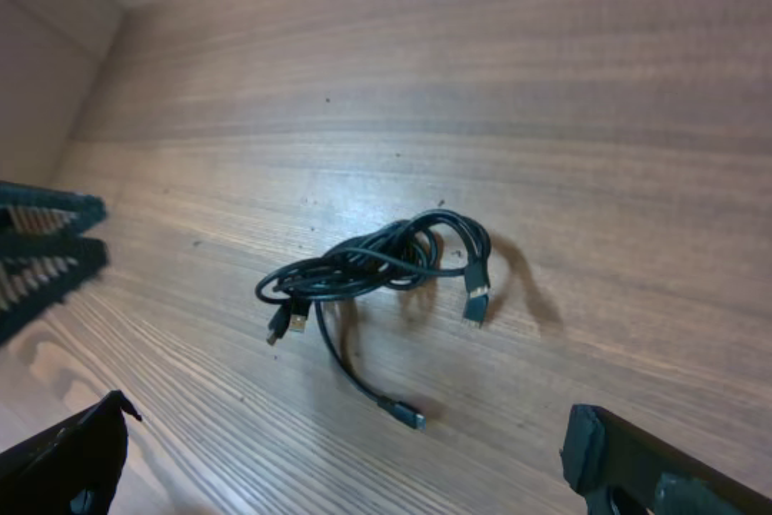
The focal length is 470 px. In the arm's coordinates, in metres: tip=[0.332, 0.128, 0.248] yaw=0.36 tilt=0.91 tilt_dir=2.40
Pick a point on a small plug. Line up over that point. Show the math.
Small plug: at (396, 408)
Spot straight below the gripper: (548, 428)
Offset right in the picture ≈ -0.107 m
Offset up in the picture ≈ 0.015 m
Picture right, in the arm's axes = (cos(yaw), sin(yaw)) = (cos(0.36), sin(0.36)) = (0.936, 0.352)
Picture up, in the arm's axes = (-sin(yaw), cos(yaw)) = (-0.352, 0.936)
Move = offset right × picture right + offset up × picture up = -0.107 × (0.936, 0.352) + 0.015 × (-0.352, 0.936) = (-0.105, -0.024) m
Goal = tip + move = (0.332, 0.128) + (-0.105, -0.024) = (0.227, 0.104) m
Length of the move = √((-0.105)² + (-0.024)²) = 0.108 m
Lined up before moving (within 0.02 m)? 0.108 ≥ 0.02, so no
